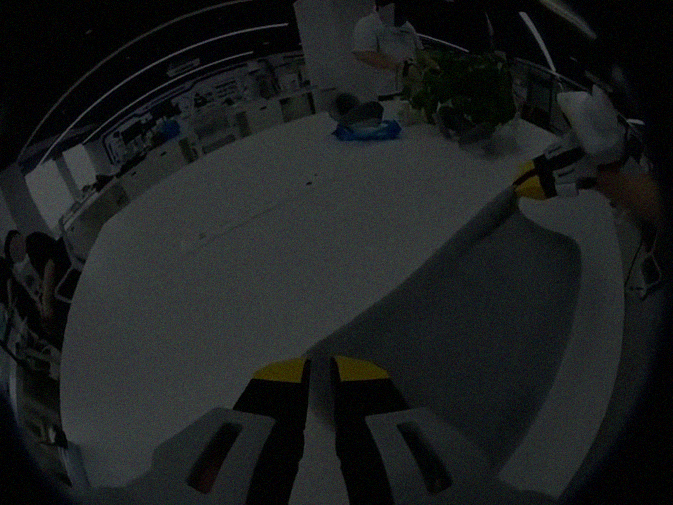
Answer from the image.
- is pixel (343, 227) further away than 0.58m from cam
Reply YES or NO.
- NO
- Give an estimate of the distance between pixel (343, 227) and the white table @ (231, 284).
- 0.152m
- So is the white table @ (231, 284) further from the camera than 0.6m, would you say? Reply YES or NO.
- NO
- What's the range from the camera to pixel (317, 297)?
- 0.214m
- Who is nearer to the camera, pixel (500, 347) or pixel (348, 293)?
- pixel (500, 347)
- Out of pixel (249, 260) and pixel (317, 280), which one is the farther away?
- pixel (249, 260)
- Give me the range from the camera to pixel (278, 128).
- 0.746m
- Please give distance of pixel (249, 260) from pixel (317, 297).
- 0.105m
